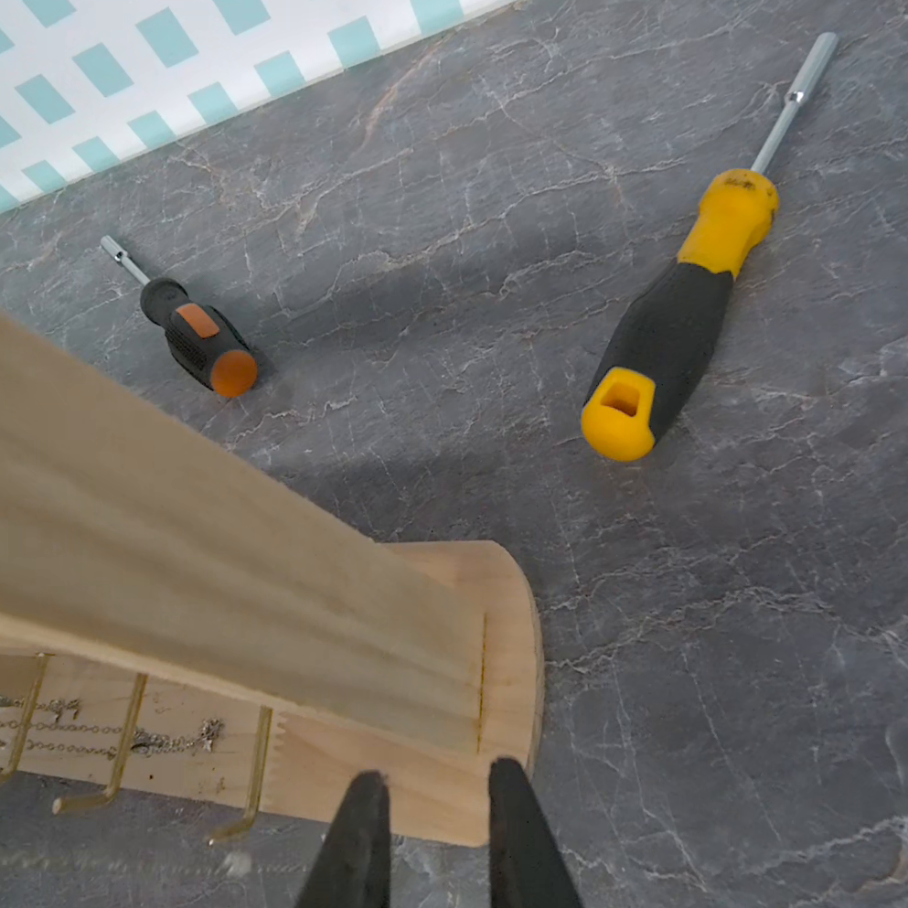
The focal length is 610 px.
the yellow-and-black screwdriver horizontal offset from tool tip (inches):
right: 3.1
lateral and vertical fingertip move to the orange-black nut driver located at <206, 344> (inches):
left: 4.4 / up: 0.3
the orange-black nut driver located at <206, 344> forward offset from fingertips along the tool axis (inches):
9.0
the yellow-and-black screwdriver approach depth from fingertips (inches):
5.6
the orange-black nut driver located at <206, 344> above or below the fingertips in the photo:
above
